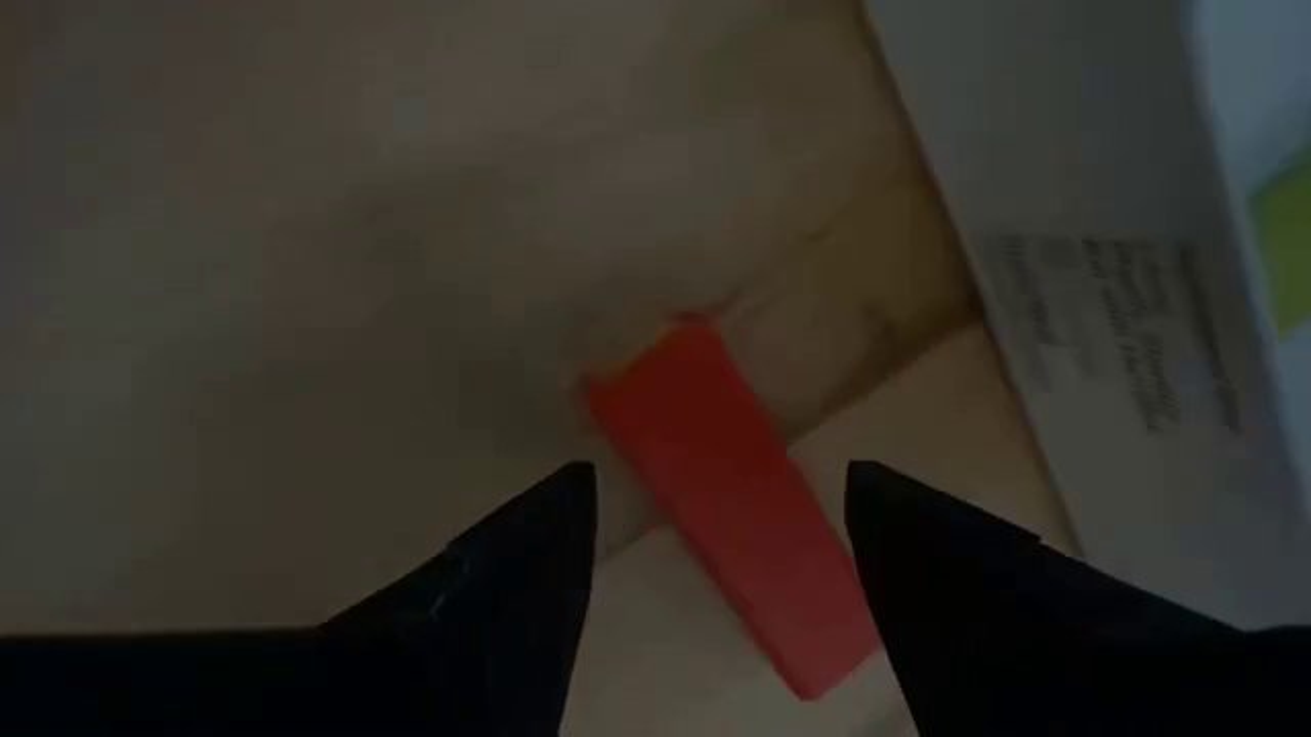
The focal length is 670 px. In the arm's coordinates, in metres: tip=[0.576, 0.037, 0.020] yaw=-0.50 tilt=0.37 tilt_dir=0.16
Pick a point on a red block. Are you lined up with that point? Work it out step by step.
Red block: at (717, 500)
Spot straight below the gripper: (697, 462)
Gap right in the image: about 0.004 m
Gap up in the image: about -0.007 m
Image right, in the arm's axes = (cos(yaw), sin(yaw)) = (cos(-0.50), sin(-0.50)) = (0.878, -0.479)
Image up, in the arm's axes = (-sin(yaw), cos(yaw)) = (0.479, 0.878)
Move = gap right * image right + gap up * image up = 0.004 * (0.878, -0.479) + (-0.007) * (0.479, 0.878) = (0.000, -0.008) m
New position = tip + move = (0.576, 0.037) + (0.000, -0.008) = (0.576, 0.029) m
Distance to move = sqrt(0.000^2 + (-0.008)^2) = 0.008 m
Lined up (within 0.02 m)? 0.008 < 0.02, so yes
